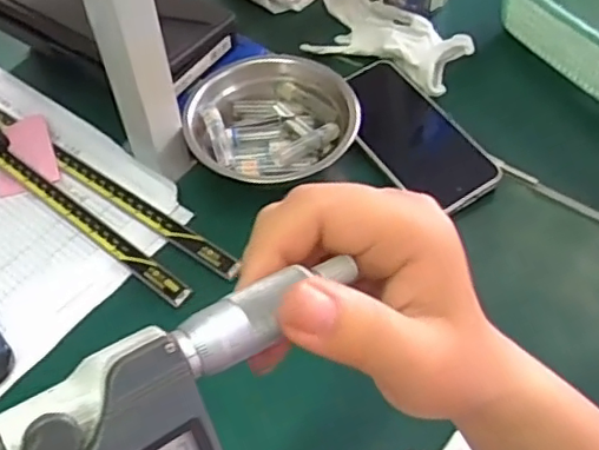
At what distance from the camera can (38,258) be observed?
1.627 feet

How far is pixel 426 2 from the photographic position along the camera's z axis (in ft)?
2.051

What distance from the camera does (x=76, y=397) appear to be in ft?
0.531

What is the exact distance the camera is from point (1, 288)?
19.02 inches

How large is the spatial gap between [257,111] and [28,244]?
196 mm

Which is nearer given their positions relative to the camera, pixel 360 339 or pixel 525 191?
pixel 360 339

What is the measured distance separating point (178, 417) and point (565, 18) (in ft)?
1.541

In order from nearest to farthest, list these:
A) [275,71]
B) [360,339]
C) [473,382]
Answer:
[360,339] < [473,382] < [275,71]

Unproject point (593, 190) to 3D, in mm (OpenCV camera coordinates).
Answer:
(238, -28, 546)

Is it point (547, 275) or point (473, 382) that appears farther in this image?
point (547, 275)

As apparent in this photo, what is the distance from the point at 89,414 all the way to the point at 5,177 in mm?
424

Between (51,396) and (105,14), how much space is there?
0.302 m

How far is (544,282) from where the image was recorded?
51.8 centimetres

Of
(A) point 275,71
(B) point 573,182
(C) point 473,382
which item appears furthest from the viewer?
(B) point 573,182

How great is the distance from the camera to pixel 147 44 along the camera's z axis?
43.2 centimetres

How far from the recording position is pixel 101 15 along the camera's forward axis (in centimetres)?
41.1

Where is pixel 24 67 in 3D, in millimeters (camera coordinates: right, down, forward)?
(-245, -140, 610)

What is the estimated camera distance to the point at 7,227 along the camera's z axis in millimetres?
511

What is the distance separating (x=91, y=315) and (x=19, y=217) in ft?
0.336

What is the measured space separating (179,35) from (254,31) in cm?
14.0

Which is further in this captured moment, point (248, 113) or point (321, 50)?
point (321, 50)

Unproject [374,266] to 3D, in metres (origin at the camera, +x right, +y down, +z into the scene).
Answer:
(0.024, 0.013, 0.217)

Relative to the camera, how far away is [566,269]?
0.504m
